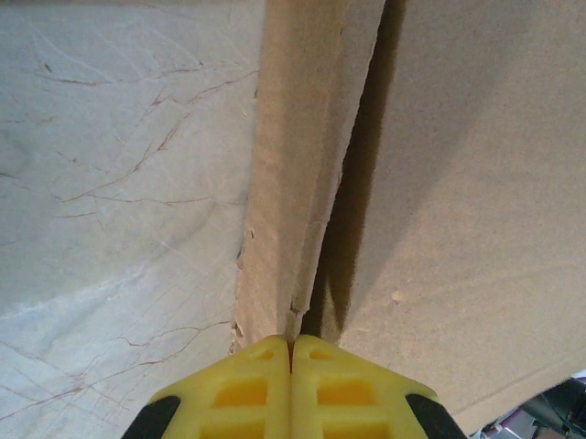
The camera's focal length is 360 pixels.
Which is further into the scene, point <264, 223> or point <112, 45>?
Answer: point <264, 223>
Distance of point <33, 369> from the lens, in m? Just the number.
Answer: 0.099
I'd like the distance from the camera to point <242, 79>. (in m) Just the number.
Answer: 0.109
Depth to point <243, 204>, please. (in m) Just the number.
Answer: 0.123
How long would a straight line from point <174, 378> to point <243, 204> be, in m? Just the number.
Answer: 0.068
